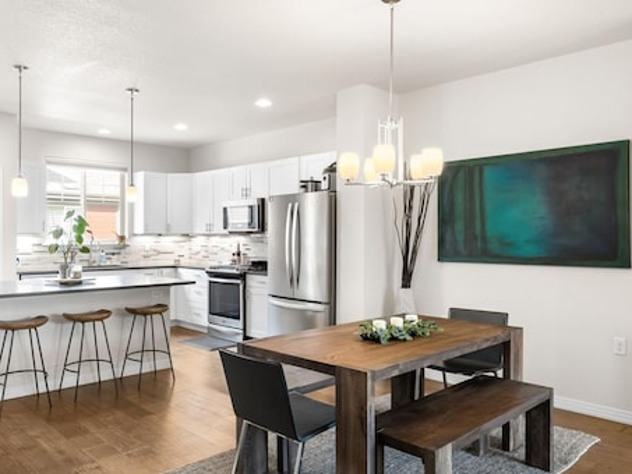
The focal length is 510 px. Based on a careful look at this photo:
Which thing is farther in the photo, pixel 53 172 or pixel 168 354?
pixel 53 172

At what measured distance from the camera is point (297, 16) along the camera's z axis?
322cm

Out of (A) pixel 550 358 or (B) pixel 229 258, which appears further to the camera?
(B) pixel 229 258

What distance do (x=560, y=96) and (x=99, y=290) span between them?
4.12 m

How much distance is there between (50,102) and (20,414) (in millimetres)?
3144

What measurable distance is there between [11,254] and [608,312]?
5836 mm

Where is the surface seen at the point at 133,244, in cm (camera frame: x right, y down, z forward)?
(-277, 12, 761)

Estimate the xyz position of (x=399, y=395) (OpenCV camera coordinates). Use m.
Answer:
(0.58, 1.10, 3.60)

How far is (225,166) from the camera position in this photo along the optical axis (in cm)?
753

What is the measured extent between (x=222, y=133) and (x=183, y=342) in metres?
2.83

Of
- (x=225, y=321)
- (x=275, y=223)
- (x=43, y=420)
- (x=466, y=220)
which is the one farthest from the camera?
(x=225, y=321)

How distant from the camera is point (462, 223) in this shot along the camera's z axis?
4.61 meters

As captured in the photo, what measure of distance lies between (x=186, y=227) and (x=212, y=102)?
273cm

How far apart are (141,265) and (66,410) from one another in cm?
380

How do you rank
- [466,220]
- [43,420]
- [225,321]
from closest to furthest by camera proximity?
[43,420] < [466,220] < [225,321]

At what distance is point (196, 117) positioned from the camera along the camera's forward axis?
5983 millimetres

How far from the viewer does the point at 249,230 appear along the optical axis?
6.55 metres

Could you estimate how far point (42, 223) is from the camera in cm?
660

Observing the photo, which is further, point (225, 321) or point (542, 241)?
point (225, 321)

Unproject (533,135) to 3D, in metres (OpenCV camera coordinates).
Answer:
(1.74, -0.81, 4.22)

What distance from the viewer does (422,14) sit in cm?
326

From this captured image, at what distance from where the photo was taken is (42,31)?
11.1 feet

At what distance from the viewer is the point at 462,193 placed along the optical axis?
460 cm
